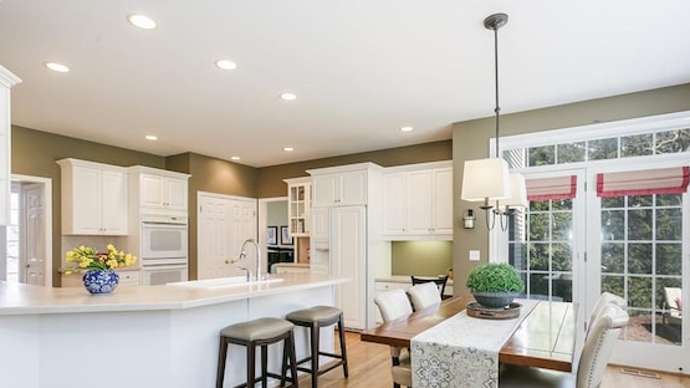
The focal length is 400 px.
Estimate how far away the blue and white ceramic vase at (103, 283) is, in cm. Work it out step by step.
Edge pixels: (82, 280), (119, 280)
Actual span ≈ 24.0 cm
Span in pixels = 119 - 82 = 37 px
Distance from the camera = focal length · actual span / span in pixels = 400 · 24.0 / 37 = 259.5 cm
